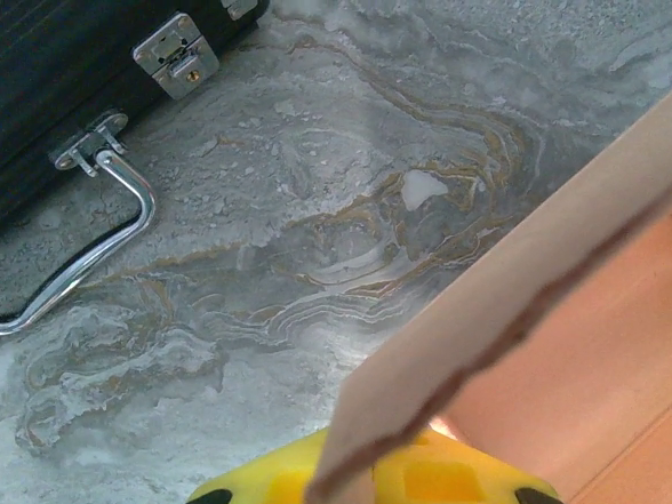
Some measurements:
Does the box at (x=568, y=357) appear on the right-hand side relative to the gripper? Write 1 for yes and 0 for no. 1
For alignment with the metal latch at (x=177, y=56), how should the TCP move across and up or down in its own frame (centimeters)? left by 7.8; up by 7.4
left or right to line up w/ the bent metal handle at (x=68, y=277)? left
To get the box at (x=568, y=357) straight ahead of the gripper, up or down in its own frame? down
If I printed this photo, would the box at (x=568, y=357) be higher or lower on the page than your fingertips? higher
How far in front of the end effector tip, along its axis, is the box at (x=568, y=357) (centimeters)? 10.0
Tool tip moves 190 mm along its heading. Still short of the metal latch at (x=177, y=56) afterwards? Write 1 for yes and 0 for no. 0
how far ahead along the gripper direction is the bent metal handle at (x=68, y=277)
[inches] 4.5
